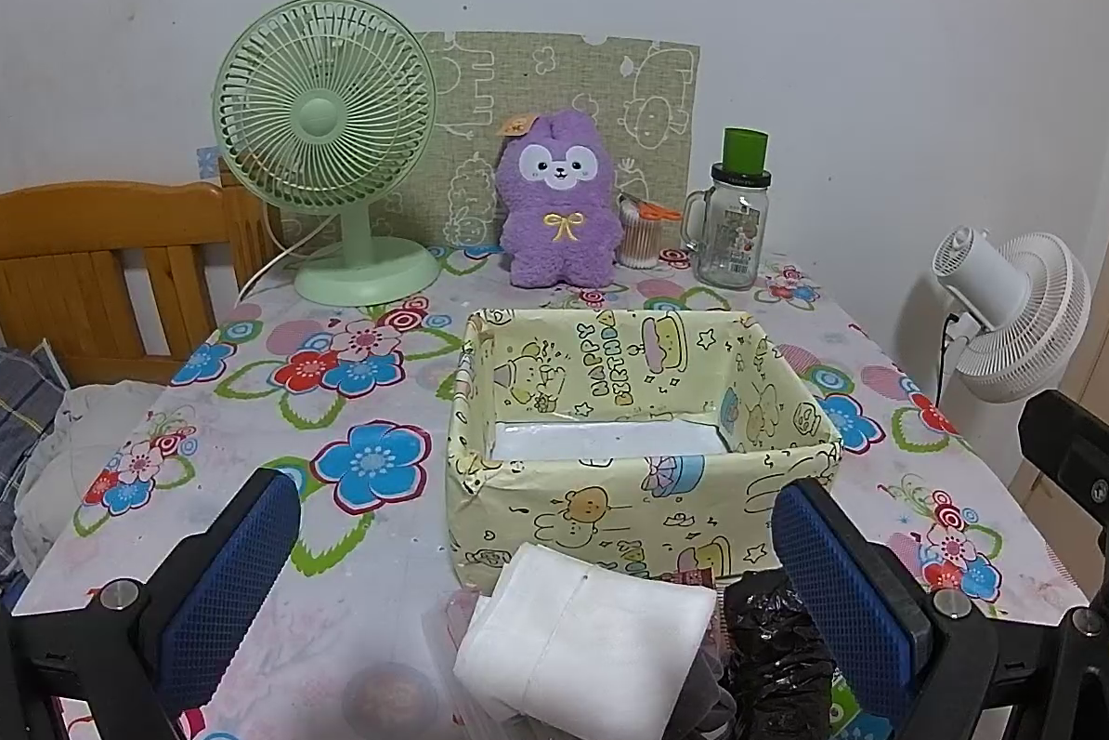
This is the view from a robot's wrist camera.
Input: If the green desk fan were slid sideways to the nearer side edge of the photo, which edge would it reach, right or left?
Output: left
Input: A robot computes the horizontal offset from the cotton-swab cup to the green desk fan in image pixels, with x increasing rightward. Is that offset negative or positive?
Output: negative
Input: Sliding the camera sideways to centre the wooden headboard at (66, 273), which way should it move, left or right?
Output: left
